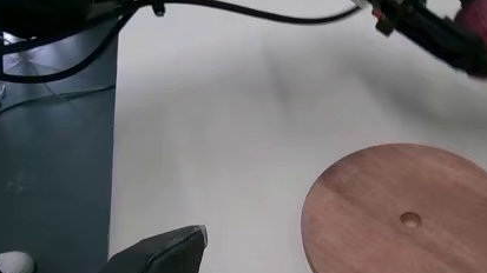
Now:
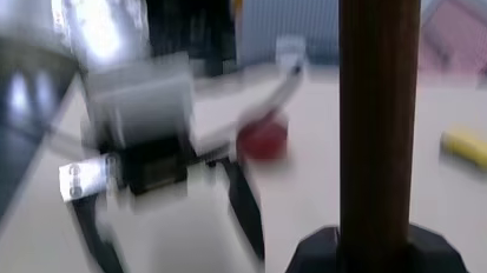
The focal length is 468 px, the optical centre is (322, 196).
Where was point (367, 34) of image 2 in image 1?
moved
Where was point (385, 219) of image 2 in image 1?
moved
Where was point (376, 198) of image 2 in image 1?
moved
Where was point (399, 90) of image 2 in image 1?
moved
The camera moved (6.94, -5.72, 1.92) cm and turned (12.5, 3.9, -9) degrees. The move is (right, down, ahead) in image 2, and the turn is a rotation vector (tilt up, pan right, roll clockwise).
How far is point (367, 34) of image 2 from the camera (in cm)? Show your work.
Same point in image 1: it moved, so can't triangulate
Depth by eye ≈ 7.0 cm
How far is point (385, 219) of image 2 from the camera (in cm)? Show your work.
Same point in image 1: it moved, so can't triangulate
Depth by eye ≈ 8.0 cm
